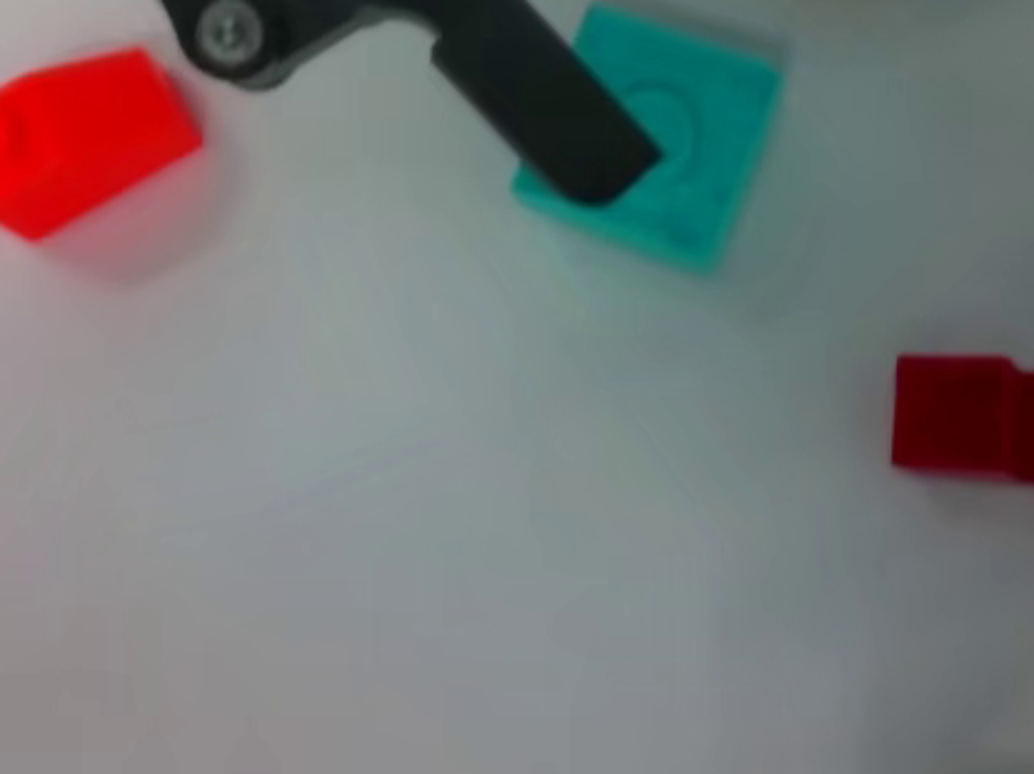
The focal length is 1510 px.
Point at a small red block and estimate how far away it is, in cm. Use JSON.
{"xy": [66, 136], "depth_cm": 22.7}
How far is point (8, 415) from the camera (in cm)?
23.0
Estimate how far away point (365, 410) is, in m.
0.225
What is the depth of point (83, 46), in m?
0.247
